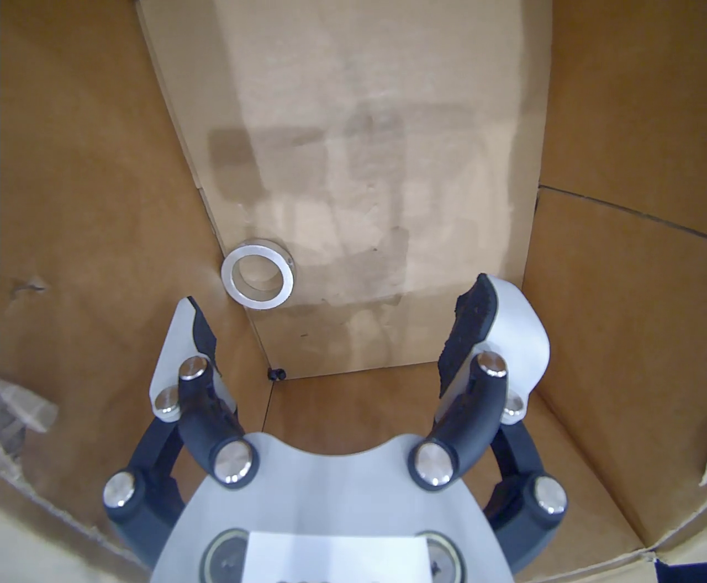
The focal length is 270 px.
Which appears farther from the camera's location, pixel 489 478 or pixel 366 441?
pixel 366 441

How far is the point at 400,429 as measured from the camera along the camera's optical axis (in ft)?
0.638

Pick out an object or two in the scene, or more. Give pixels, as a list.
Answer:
- metal ring (259,278)

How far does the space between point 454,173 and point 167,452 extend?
0.189 metres

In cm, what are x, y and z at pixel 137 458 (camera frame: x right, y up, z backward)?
(-5.8, -5.0, -6.8)

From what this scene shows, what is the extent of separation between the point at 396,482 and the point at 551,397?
0.190 meters

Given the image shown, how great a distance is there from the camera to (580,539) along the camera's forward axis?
11.7 cm

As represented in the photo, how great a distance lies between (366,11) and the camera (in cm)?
12.4

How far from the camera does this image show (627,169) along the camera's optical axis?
107 millimetres

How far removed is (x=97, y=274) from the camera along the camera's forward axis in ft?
0.296

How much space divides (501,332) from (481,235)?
11.9 centimetres

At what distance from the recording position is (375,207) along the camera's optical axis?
0.172 meters

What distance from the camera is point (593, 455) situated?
0.144 m

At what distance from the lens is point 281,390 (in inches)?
9.29

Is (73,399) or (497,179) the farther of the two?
(497,179)

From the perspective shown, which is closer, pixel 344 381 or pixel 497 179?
pixel 497 179

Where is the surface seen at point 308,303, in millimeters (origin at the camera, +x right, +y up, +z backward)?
(-30, -19, -205)

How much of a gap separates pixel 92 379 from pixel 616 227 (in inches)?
8.89
